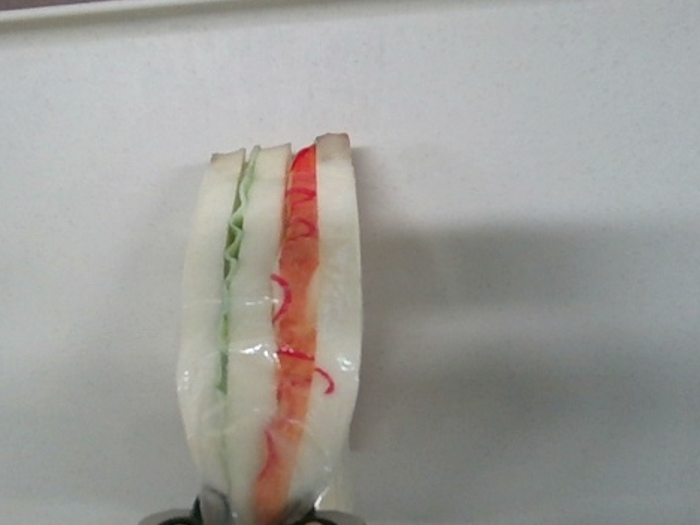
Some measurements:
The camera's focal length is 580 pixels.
**Of point (311,189) and point (69,443), is the latter farther from the camera?**
yes

**Could you check if point (615,24) is closer to the camera than 6 inches?**
no

**Taking depth into account, what's the distance between point (157,195) and point (543,81), in inches?**
5.7

**I want to know how far point (69,443) is from point (311,189). Measure in inches.**
6.3

**How far away from the viewer does point (231,48) sit, in inches?**
8.1

**Let me know the depth of point (543,81). Measure in inches.**
8.2

**Estimate how far from the lens point (157,195) is. Measure in inches.**
8.5

